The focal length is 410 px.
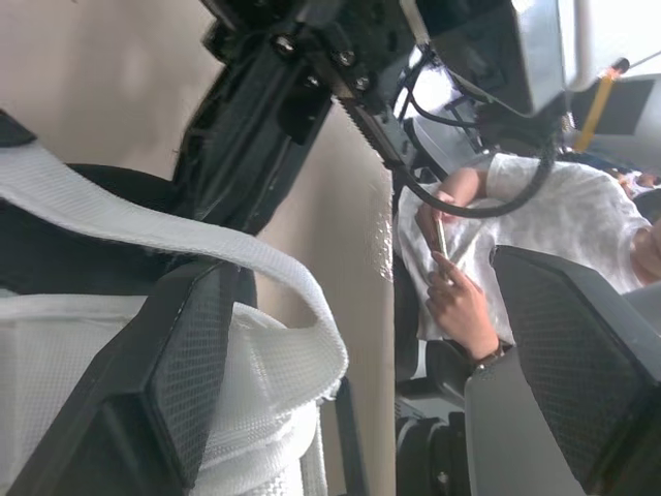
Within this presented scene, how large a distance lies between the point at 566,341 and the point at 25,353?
0.337 feet

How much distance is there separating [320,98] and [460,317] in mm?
768

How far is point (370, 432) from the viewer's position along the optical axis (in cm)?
19.9

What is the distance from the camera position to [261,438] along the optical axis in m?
0.08

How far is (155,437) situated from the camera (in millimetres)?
60

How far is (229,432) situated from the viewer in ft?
0.27

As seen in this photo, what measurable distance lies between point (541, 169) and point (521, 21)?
10.2cm

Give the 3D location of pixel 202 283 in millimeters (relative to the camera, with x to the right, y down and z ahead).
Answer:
(-25, 7, 79)

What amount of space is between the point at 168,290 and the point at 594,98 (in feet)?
1.00

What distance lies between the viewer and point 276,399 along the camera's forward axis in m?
0.09

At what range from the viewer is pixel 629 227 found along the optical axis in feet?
2.89

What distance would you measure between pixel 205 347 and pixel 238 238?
2.6 centimetres

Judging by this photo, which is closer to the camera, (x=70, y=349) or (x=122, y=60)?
(x=70, y=349)

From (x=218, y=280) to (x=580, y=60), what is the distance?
0.10 metres

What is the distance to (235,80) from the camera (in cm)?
11.0

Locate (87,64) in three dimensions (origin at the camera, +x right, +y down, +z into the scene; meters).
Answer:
(-0.098, -0.073, 0.160)

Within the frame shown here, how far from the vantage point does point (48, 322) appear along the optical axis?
8.5cm

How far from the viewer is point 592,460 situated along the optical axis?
66 millimetres

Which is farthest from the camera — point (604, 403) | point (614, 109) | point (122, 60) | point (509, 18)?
point (614, 109)

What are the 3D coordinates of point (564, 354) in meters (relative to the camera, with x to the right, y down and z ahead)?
(0.041, 0.019, 0.072)

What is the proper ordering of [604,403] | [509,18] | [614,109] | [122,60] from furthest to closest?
[614,109]
[122,60]
[509,18]
[604,403]

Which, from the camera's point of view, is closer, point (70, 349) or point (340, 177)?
point (70, 349)
